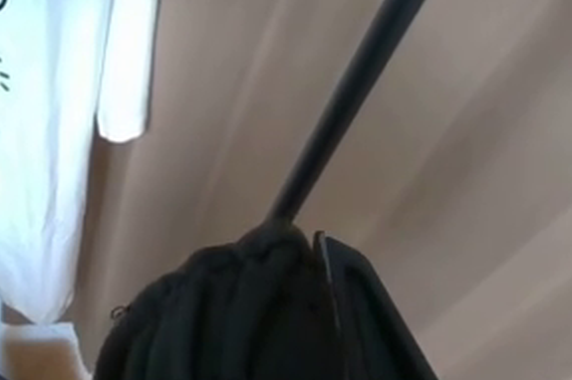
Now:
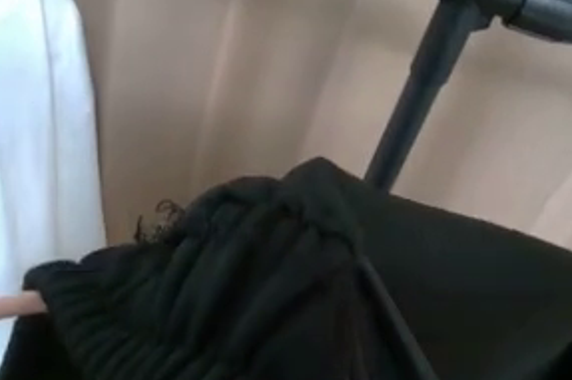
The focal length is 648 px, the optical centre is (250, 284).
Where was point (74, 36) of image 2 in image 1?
out of view
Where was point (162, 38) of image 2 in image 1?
out of view
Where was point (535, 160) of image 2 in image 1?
out of view
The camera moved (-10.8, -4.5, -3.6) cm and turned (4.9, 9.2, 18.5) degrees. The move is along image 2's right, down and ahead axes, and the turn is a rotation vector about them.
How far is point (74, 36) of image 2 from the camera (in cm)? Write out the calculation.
Same point in image 1: out of view, so can't triangulate
Depth by eye ≈ 55.0 cm
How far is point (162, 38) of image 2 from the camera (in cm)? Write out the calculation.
Same point in image 1: out of view, so can't triangulate
Depth by eye ≈ 56.6 cm
